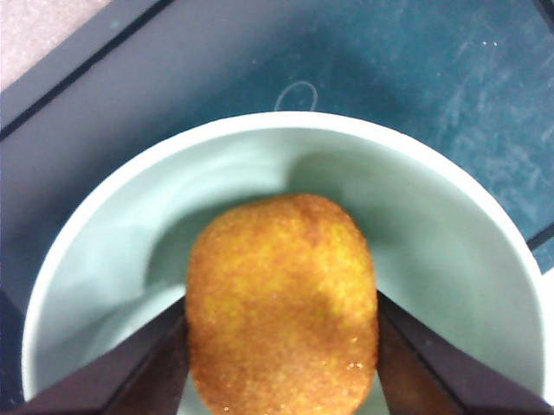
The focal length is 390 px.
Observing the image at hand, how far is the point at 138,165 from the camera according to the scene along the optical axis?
3.42 inches

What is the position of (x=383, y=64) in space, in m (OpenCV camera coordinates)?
(0.035, -0.051, 0.139)

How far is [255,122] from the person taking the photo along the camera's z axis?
8.5cm

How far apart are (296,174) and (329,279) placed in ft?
0.139

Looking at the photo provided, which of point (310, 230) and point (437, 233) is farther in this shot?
point (437, 233)

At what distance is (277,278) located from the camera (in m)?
0.088

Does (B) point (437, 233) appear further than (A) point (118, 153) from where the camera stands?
No

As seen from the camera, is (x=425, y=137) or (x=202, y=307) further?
(x=425, y=137)

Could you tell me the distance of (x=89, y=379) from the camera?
76 millimetres

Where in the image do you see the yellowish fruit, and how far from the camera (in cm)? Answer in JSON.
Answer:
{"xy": [282, 304], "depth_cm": 8.7}

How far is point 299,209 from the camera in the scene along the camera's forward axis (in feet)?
0.317

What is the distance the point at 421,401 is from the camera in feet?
0.274

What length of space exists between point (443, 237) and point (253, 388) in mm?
65

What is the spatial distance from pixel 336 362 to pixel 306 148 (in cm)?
5.5

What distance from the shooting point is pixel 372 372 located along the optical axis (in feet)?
0.323

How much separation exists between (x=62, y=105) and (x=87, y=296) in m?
0.075

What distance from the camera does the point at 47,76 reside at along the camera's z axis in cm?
14.0

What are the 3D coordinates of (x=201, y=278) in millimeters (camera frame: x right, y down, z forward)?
(-20, 17, 94)
